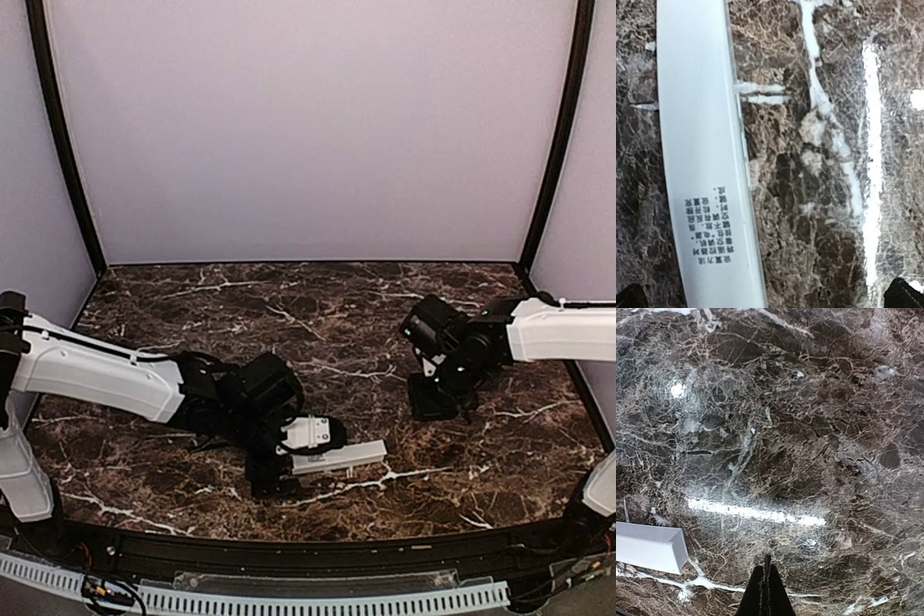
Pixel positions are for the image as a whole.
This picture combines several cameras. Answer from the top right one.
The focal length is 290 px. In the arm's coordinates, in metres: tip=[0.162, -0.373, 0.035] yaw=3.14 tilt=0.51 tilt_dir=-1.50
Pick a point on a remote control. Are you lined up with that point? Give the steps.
Remote control: at (704, 141)
Going straight down, the gripper lands at: (767, 300)
Offset right in the picture ≈ -0.021 m
Offset up in the picture ≈ 0.058 m
Picture right, in the arm's axes = (cos(yaw), sin(yaw)) = (cos(3.14), sin(3.14)) = (-1.000, 0.002)
Picture up, in the arm's axes = (-sin(yaw), cos(yaw)) = (-0.002, -1.000)
Move = offset right · picture right + offset up · picture up = -0.021 · (-1.000, 0.002) + 0.058 · (-0.002, -1.000) = (0.021, -0.058) m
Goal = tip + move = (0.162, -0.373) + (0.021, -0.058) = (0.183, -0.431) m
Length of the move = √(0.021² + (-0.058)²) = 0.062 m
Lined up (within 0.02 m)? 0.062 ≥ 0.02, so no
